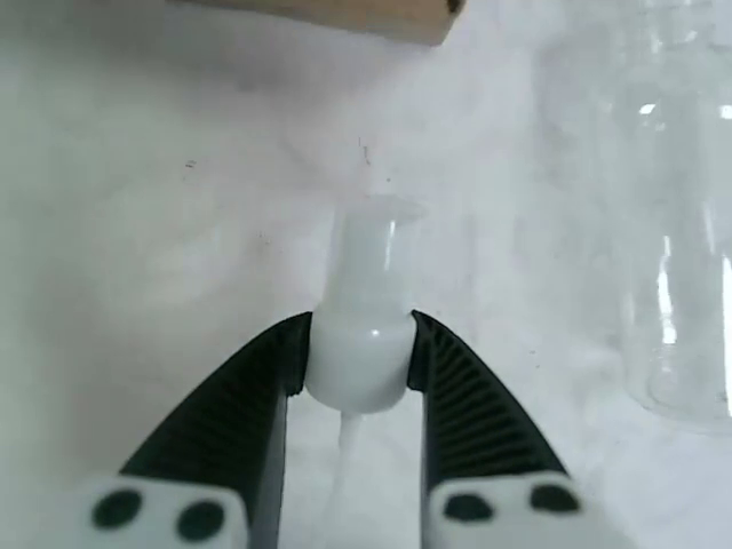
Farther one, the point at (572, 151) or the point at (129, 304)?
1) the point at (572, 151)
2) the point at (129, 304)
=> 2
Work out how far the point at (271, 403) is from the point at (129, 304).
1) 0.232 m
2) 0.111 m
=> 2
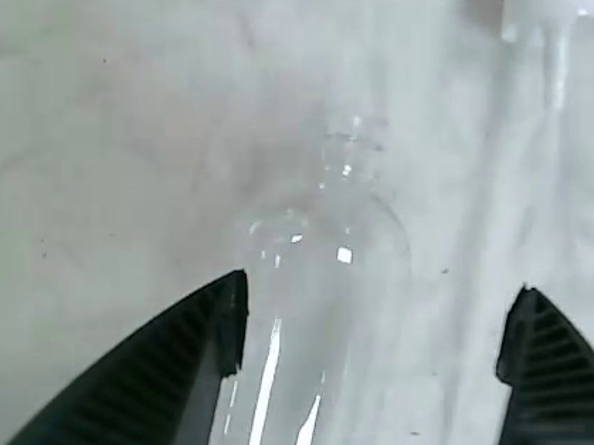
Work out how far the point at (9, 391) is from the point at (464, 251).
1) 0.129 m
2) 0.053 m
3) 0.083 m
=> 1
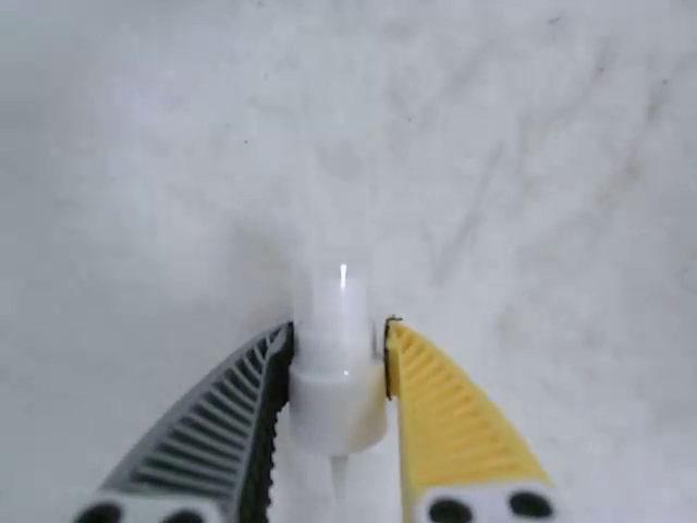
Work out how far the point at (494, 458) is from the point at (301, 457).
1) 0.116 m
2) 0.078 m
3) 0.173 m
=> 2
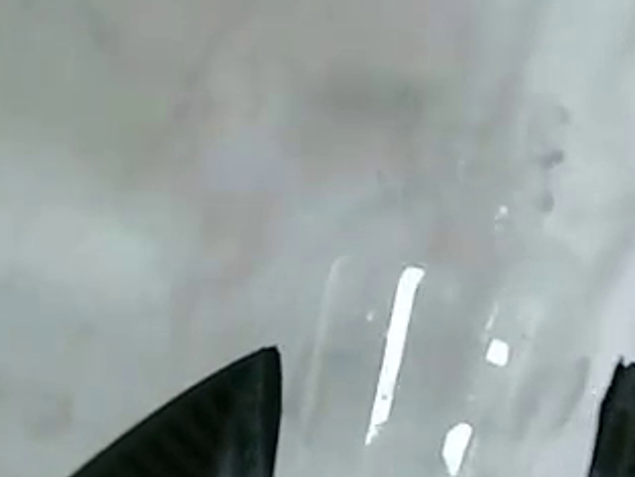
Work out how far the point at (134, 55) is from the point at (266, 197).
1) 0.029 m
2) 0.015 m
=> 1
